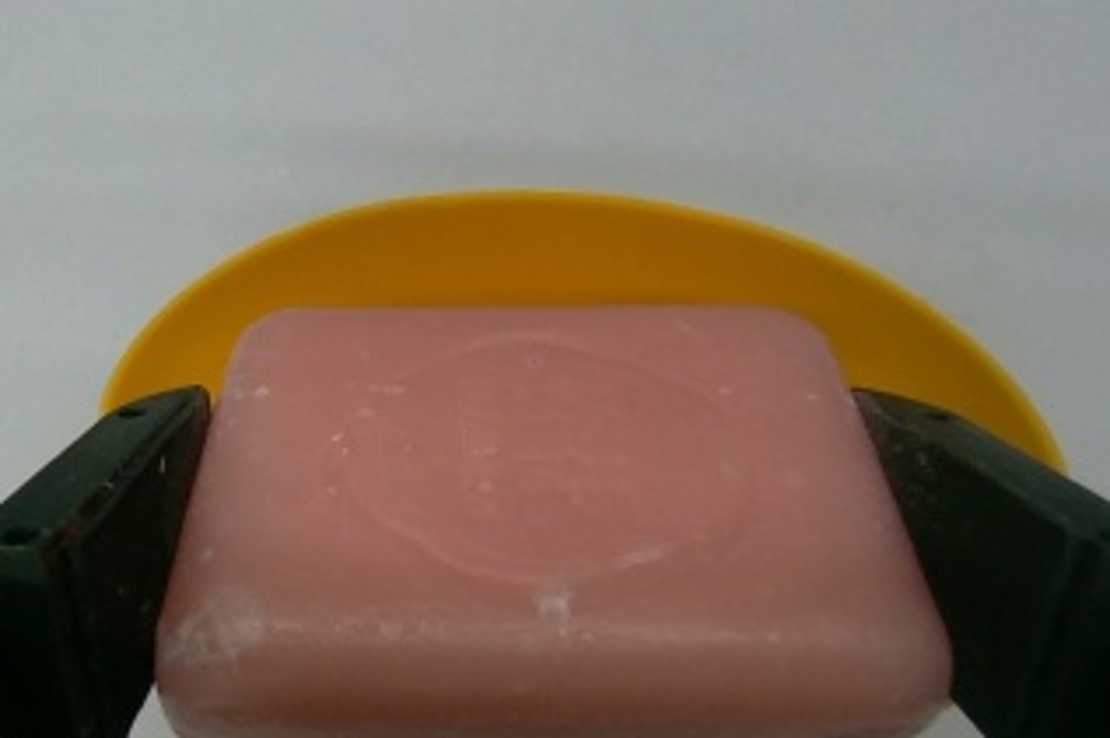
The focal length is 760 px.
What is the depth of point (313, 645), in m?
0.07
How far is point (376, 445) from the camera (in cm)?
8.0
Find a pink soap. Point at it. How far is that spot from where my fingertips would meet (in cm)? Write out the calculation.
Where the fingertips would meet: at (517, 456), depth: about 11.2 cm
Pink soap: at (547, 550), depth: about 7.2 cm
Ahead = object depth - fingertip depth = 7.2 - 11.2 = -4.0 cm
Right of the fingertips: about 0.0 cm
Down from the fingertips: about 0.6 cm
Distance = sqrt(ahead^2 + right^2 + down^2) = sqrt((-4.0)^2 + 0.0^2 + 0.6^2) = 4.0 cm
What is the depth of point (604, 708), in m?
0.07
